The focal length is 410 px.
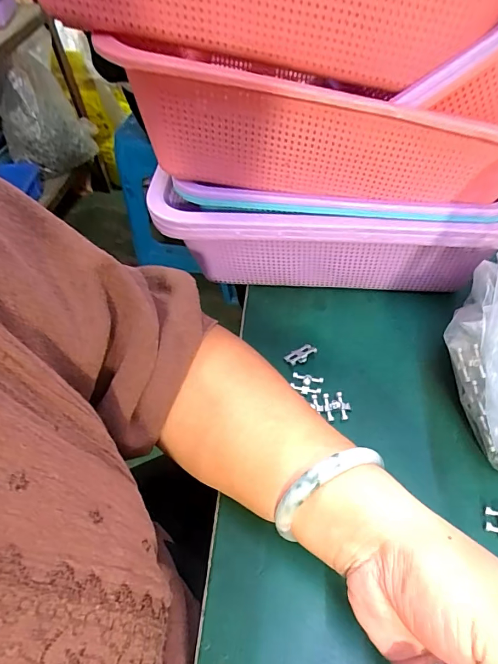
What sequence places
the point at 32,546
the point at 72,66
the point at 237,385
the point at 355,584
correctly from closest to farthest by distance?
1. the point at 32,546
2. the point at 355,584
3. the point at 237,385
4. the point at 72,66

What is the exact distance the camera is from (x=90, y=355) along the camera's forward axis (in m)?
0.21

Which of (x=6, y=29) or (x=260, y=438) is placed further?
(x=6, y=29)

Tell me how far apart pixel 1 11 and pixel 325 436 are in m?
1.48

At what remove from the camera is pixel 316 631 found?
20.7 cm

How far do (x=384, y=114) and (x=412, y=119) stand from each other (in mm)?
17

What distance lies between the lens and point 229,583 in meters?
0.23

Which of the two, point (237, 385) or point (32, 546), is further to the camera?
point (237, 385)

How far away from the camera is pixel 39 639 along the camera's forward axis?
13.2 centimetres

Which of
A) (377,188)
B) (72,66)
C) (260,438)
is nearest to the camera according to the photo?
(260,438)

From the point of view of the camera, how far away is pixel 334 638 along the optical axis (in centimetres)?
20.4

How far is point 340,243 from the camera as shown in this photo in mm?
317

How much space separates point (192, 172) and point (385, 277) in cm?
17.9

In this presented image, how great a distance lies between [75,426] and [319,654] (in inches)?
6.95

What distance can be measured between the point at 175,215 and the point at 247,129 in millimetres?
82

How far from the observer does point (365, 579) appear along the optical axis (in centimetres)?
16.4

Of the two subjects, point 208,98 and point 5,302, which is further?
point 208,98

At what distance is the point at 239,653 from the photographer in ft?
0.67

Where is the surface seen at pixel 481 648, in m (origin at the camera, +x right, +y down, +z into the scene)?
(0.084, 0.114, 0.125)

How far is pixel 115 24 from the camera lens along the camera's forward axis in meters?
0.26

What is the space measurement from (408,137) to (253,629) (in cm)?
30.7

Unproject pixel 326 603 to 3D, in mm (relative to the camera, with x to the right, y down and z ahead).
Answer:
(45, 158, 215)

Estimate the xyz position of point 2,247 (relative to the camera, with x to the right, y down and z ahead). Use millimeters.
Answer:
(-97, -32, 182)
